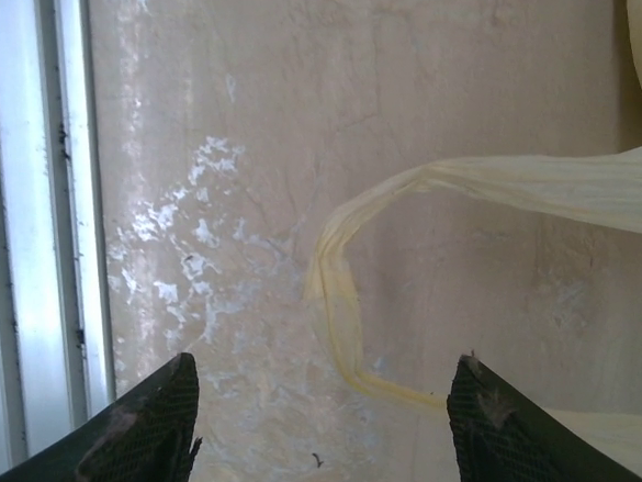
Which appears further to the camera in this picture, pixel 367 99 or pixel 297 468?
pixel 297 468

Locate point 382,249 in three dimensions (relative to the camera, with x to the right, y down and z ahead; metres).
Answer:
(0.030, 0.004, 0.209)

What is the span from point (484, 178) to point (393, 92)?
0.193 feet

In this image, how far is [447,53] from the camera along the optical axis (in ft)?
0.649

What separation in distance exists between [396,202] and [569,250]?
0.305ft

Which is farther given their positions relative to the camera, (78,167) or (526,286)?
(526,286)

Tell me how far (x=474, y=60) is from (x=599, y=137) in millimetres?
74

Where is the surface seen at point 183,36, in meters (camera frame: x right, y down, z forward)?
(-0.060, -0.090, 0.188)

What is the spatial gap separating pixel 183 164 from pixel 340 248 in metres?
0.082

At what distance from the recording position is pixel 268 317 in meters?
0.209

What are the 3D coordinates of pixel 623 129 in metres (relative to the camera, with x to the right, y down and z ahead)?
(0.150, -0.055, 0.210)

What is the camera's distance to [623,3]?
0.201 m

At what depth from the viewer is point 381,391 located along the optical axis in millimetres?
220

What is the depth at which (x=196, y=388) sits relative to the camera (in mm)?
92

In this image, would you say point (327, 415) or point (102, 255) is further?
point (327, 415)

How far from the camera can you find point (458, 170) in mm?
205

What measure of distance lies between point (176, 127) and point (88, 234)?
0.206 feet

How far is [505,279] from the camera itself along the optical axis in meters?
0.216

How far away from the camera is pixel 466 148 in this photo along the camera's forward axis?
0.673 ft

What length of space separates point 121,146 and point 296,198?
8.2cm

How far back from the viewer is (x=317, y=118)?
19.7 cm
